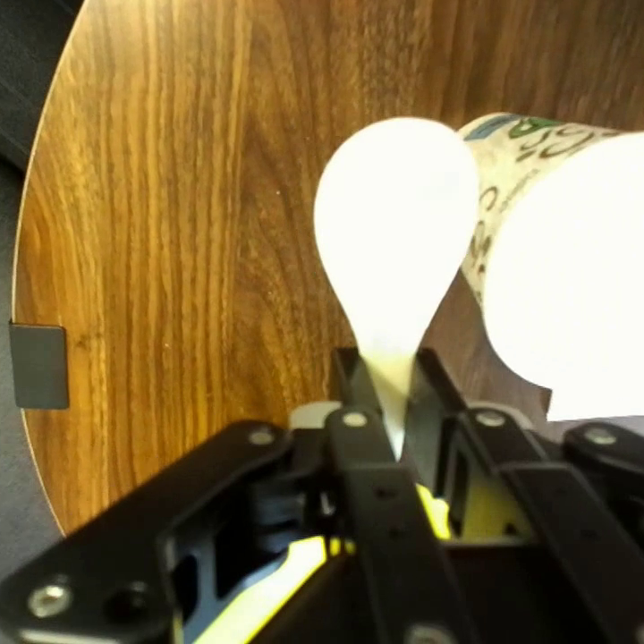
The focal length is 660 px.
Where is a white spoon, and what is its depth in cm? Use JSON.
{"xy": [398, 214], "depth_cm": 15.6}
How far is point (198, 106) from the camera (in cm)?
28.5
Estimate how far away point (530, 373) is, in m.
0.222
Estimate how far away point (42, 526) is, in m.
1.213
